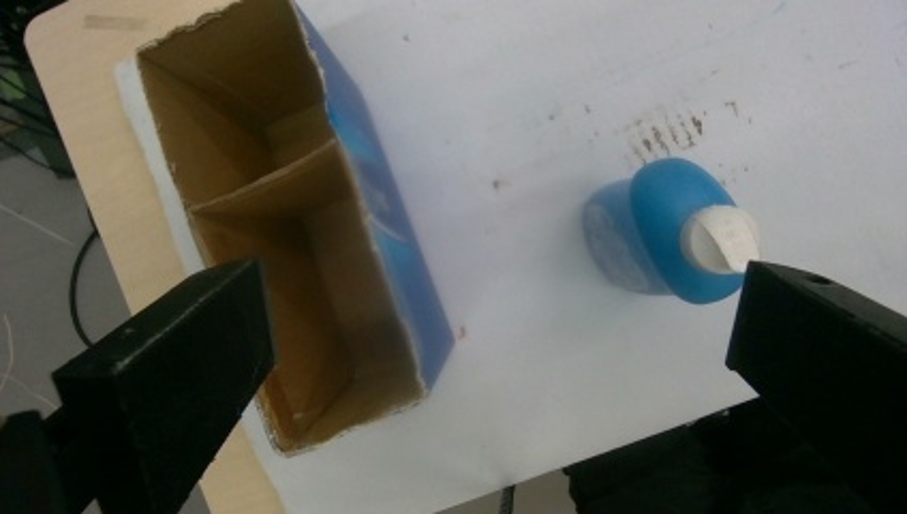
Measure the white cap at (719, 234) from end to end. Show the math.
True size ≈ 3.1 cm
Endpoints: (719, 206), (719, 273)
Size in pixels = 273 − 206 = 67 px
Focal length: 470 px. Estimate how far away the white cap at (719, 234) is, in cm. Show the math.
Depth = focal length × true size / size in pixels = 470 × 3.1 / 67 = 21.7 cm
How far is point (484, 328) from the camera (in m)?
0.418
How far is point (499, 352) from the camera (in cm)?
41.7
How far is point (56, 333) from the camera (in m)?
1.177
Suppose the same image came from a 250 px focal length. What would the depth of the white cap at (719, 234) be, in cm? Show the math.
Depth = focal length × true size / size in pixels = 250 × 3.1 / 67 = 11.6 cm
